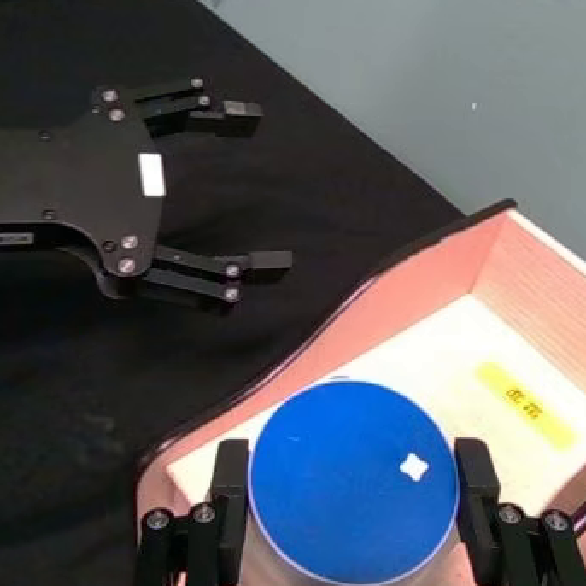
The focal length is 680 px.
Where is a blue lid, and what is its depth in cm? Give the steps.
Position in the image: (352, 475)
Edge pixels: (250, 483), (455, 483)
Span in the image = 455 − 250 = 205 px
True span ≈ 4.6 cm
Distance from the camera = focal length × true span / span in the image = 680 × 4.6 / 205 = 15.3 cm
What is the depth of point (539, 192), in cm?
47.9
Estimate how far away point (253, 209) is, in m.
0.49
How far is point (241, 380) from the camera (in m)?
0.38
